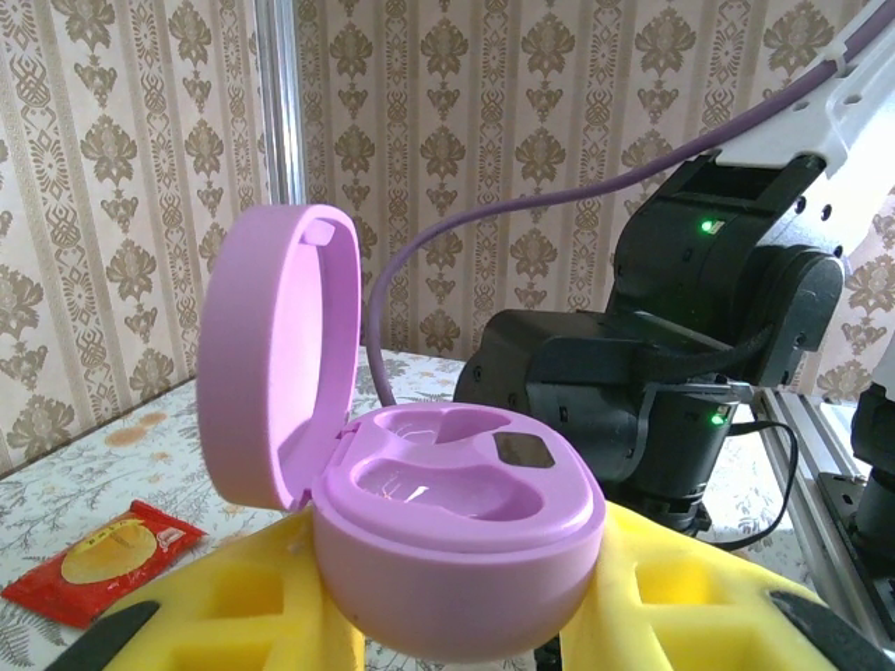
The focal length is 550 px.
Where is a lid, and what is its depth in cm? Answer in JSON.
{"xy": [312, 264], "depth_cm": 9.5}
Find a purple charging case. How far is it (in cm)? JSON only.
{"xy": [424, 545], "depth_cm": 5.9}
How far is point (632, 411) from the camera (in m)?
0.21
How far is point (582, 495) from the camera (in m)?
0.07
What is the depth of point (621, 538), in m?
0.07
